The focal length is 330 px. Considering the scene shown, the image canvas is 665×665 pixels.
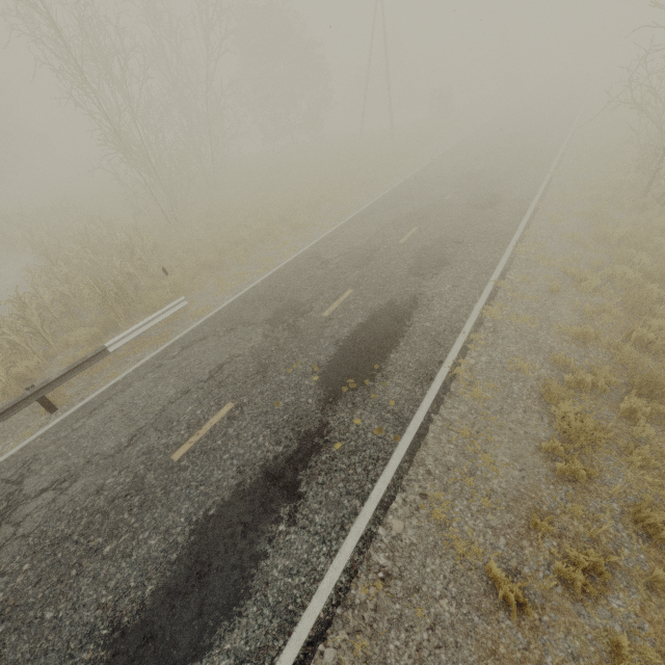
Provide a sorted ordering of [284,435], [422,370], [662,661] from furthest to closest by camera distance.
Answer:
1. [422,370]
2. [284,435]
3. [662,661]

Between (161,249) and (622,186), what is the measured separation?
20.4m

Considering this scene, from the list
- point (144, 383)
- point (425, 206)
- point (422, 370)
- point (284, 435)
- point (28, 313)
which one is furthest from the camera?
point (425, 206)

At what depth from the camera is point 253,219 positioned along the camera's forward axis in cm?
1719

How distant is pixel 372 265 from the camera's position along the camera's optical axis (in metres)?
11.4

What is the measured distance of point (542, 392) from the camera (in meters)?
6.43

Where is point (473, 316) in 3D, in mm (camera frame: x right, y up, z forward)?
(3698, 423, 8734)

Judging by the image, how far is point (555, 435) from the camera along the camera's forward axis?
572 centimetres

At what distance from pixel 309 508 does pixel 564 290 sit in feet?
29.3

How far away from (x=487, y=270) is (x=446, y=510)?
764cm

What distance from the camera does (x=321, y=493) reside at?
5551 millimetres

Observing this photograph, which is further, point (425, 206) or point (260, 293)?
point (425, 206)

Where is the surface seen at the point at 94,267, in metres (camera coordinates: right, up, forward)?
(-10.25, 2.79, 14.29)

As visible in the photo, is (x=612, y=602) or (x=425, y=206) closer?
(x=612, y=602)

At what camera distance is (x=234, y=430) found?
6.72m

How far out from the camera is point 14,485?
6477 mm

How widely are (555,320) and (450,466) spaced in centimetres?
514

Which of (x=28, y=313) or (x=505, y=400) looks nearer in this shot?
(x=505, y=400)

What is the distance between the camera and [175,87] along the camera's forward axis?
19719 mm

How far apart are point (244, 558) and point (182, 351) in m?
5.84

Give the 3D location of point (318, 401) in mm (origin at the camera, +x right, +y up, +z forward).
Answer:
(-297, -1464, 7047)
